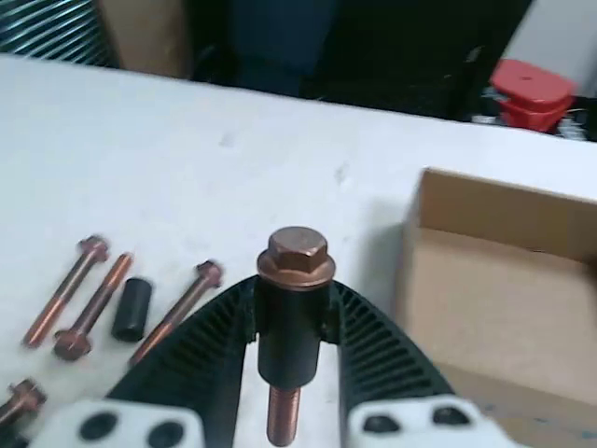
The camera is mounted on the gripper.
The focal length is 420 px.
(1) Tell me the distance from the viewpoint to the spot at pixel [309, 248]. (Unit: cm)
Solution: 11.6
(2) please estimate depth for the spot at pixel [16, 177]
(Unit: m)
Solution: 0.366
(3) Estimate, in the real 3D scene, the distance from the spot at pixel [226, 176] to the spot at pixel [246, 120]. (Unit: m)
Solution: 0.109
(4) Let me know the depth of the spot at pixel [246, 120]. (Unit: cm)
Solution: 47.2
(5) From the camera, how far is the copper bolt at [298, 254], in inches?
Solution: 4.5
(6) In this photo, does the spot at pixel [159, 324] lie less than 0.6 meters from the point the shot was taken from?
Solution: Yes.
